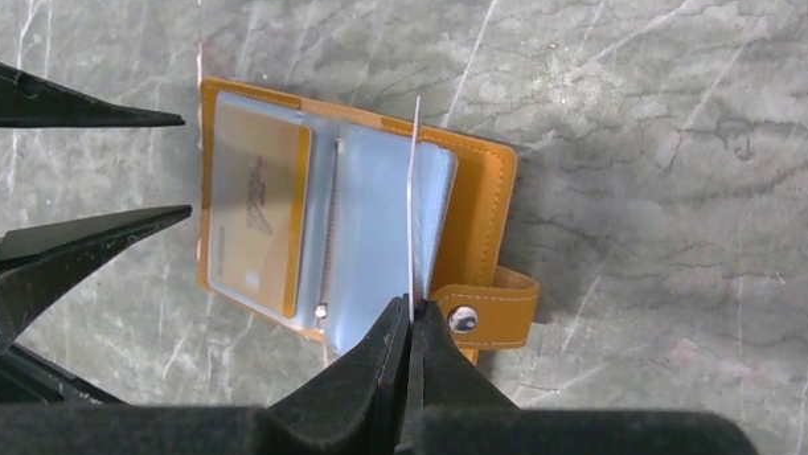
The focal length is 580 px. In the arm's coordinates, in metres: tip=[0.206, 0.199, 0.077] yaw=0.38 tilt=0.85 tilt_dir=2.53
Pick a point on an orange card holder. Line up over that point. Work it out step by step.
Orange card holder: pixel (488, 189)
Going straight down, the gripper lands at: (496, 272)
Gap right in the picture: about -0.004 m
Gap up in the picture: about 0.027 m
Picture right, in the arm's axes = (cos(yaw), sin(yaw)) = (cos(0.38), sin(0.38)) = (0.929, 0.371)
Picture up, in the arm's axes = (-sin(yaw), cos(yaw)) = (-0.371, 0.929)
Move = gap right * picture right + gap up * picture up = -0.004 * (0.929, 0.371) + 0.027 * (-0.371, 0.929) = (-0.014, 0.024) m
Goal = tip + move = (0.206, 0.199) + (-0.014, 0.024) = (0.192, 0.223) m
Length of the move = sqrt((-0.014)^2 + 0.024^2) = 0.028 m
Lined up before the move (within 0.02 m)? 0.028 >= 0.02, so no
